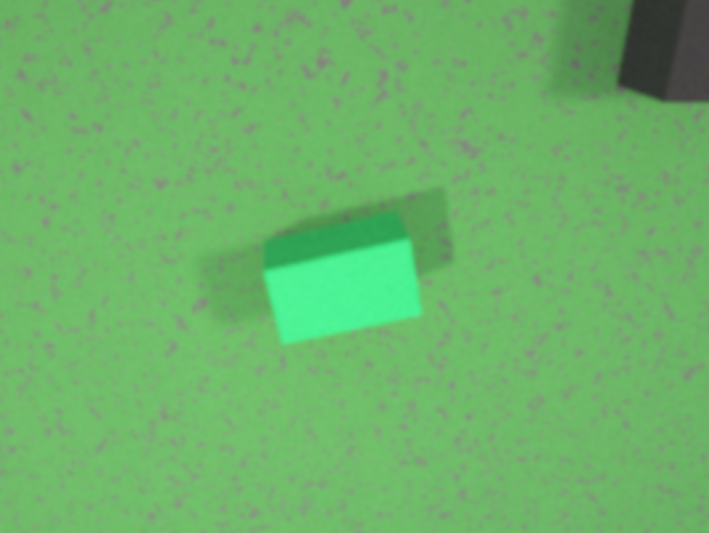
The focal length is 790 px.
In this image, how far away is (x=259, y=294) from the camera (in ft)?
1.240

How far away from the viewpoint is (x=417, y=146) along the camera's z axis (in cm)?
36.1

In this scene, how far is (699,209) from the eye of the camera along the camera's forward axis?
38.4 centimetres

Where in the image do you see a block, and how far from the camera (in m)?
(341, 278), 0.335 m

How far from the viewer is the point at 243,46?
1.113 ft

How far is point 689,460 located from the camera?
433 mm

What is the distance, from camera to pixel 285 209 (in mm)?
365
